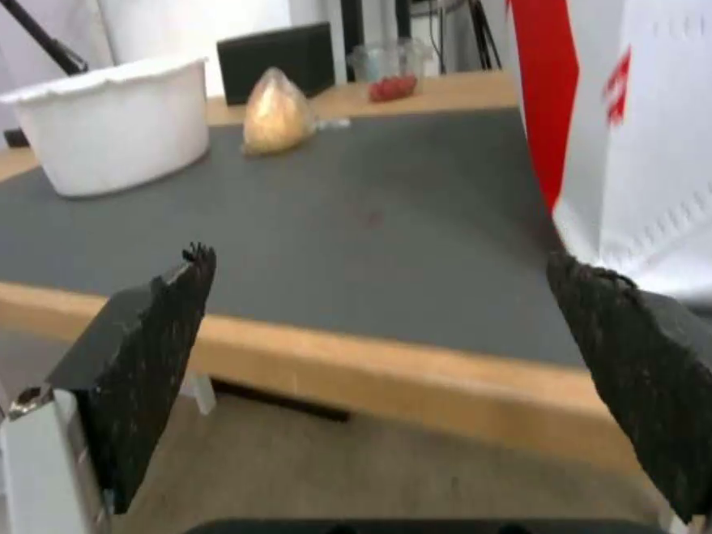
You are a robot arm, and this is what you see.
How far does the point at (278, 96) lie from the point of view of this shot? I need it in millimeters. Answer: It's about 474 mm away.
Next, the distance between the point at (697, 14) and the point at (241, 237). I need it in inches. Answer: About 11.6 in, straight-line.
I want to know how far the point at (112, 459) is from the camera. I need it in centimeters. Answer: Roughly 7.5 cm from the viewpoint.
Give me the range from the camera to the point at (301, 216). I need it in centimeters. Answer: Depth: 34.6 cm.
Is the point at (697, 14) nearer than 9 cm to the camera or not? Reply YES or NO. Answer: NO
